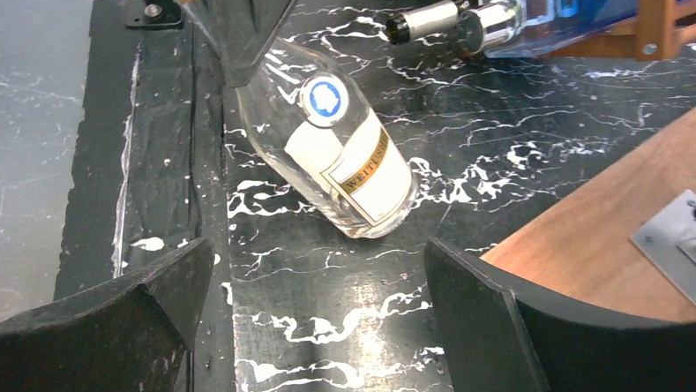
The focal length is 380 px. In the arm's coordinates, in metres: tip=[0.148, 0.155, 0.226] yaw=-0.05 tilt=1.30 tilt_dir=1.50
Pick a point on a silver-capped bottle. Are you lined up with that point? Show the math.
Silver-capped bottle: pixel (318, 135)
Where the gripper would land if lowered straight down: (302, 318)
Offset right in the picture: about 0.006 m
Offset up in the picture: about 0.099 m
Picture right, in the arm's axes = (cos(yaw), sin(yaw)) = (cos(-0.05), sin(-0.05)) = (0.999, -0.050)
Picture up, in the arm's axes = (-sin(yaw), cos(yaw)) = (0.050, 0.999)
Move = offset right * picture right + offset up * picture up = 0.006 * (0.999, -0.050) + 0.099 * (0.050, 0.999) = (0.011, 0.099) m
Goal = tip + move = (0.148, 0.155) + (0.011, 0.099) = (0.159, 0.254) m
Length of the move = sqrt(0.011^2 + 0.099^2) = 0.100 m
Lined up (within 0.02 m)? 0.100 >= 0.02, so no
